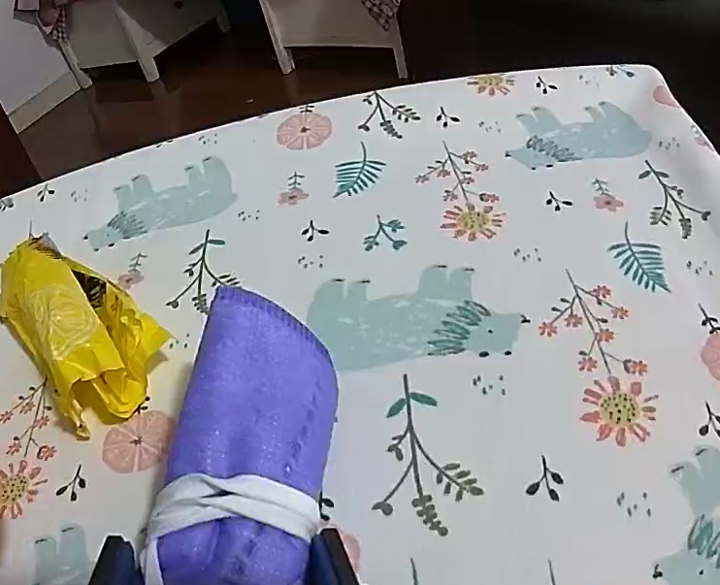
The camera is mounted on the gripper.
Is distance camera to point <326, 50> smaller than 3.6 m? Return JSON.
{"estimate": true}
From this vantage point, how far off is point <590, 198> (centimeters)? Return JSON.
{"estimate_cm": 20.4}
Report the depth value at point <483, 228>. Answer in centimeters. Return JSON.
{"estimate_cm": 19.9}
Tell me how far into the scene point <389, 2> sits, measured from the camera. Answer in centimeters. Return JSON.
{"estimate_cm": 122.3}
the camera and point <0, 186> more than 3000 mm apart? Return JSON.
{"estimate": false}
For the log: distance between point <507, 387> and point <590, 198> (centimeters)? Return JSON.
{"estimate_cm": 9.1}
